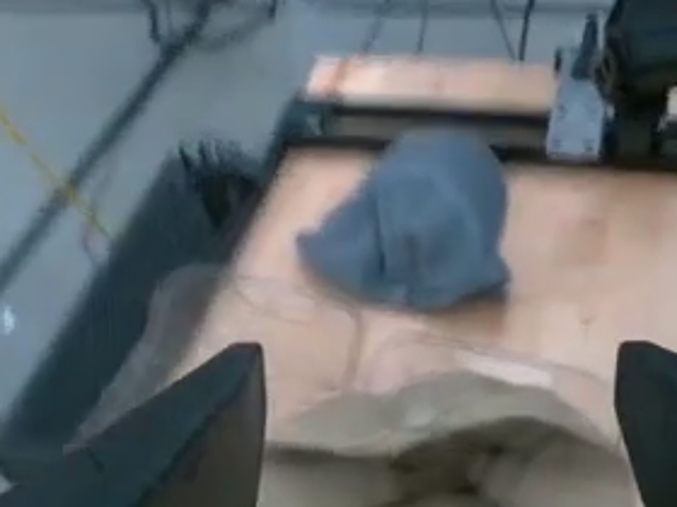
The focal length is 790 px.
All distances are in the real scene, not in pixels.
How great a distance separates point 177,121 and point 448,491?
2195mm

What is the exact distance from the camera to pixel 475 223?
0.680 metres

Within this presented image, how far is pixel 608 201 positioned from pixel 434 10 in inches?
83.88

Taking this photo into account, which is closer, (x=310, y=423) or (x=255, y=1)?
(x=310, y=423)

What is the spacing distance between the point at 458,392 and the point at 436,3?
2.539 metres

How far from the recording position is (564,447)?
1.292 ft

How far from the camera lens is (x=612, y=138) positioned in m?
0.766

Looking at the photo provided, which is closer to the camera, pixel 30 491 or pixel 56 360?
pixel 30 491

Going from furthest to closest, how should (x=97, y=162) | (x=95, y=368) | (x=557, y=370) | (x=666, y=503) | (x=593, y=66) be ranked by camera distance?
(x=97, y=162)
(x=95, y=368)
(x=593, y=66)
(x=557, y=370)
(x=666, y=503)

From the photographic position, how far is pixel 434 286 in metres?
0.676

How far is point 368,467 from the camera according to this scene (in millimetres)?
423

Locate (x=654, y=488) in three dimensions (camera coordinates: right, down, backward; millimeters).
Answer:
(38, 28, -94)

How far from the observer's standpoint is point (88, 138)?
250.2 cm

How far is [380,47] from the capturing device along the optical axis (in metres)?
2.609

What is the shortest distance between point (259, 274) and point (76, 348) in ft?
1.493

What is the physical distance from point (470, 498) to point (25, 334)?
68.12 inches

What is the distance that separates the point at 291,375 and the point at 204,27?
245.3 cm

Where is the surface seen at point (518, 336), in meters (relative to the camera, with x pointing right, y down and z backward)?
(0.152, 0.070, -0.659)

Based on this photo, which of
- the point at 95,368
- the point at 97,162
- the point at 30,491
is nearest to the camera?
the point at 30,491

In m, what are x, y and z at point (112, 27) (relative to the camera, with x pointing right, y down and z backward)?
(-0.868, -0.870, -3.000)

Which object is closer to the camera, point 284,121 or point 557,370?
point 557,370

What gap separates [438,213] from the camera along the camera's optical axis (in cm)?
68.9

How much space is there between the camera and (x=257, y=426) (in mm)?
100
